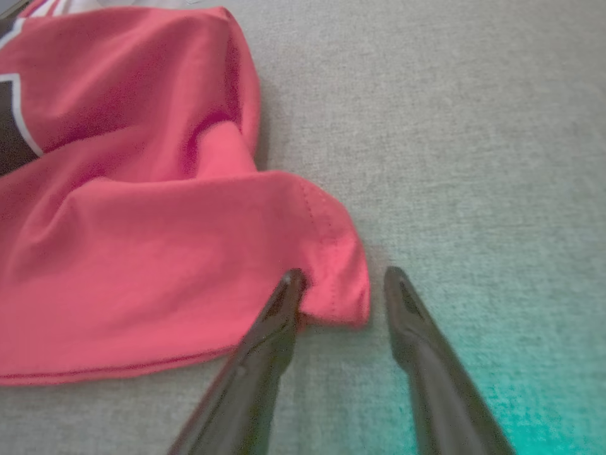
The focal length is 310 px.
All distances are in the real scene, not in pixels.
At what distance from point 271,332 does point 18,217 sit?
4.81 inches

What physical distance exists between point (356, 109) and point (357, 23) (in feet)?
0.26

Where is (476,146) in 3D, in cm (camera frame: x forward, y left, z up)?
(11.4, -6.6, 3.1)

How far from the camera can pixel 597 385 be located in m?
0.07

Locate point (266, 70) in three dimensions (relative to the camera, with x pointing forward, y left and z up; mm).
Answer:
(176, 19, 84)

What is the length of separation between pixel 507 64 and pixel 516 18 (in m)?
0.04

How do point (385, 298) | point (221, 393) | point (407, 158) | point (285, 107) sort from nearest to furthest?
point (221, 393)
point (385, 298)
point (407, 158)
point (285, 107)

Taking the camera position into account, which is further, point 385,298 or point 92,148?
point 92,148

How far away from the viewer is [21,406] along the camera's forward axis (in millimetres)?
112

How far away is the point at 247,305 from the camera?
0.11 m

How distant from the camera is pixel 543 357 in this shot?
7.4cm

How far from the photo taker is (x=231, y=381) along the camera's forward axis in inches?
2.71

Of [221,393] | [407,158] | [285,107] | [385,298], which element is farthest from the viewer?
[285,107]

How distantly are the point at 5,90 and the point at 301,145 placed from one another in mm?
109

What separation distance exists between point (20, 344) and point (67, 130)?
0.08m

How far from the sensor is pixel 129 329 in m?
0.11

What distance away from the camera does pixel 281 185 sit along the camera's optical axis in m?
0.11

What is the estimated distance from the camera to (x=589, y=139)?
10.3 centimetres

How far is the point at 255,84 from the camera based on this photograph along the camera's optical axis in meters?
0.14

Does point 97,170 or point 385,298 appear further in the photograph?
point 97,170

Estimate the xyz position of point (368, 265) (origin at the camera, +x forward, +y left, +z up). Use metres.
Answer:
(0.101, -0.022, -0.013)

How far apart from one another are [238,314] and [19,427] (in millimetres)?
87
